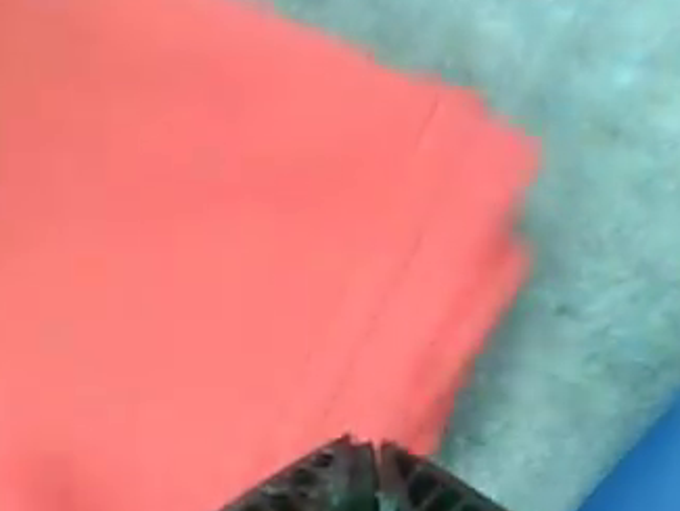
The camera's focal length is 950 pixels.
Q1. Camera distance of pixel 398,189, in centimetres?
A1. around 15.6 centimetres

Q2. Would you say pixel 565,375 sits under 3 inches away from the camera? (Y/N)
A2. N

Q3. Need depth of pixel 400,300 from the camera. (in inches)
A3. around 6.2 inches

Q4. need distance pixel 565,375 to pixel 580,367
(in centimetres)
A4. around 0.3 centimetres

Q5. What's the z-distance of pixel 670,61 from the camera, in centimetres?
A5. around 15.9 centimetres

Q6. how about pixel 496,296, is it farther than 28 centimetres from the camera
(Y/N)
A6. N

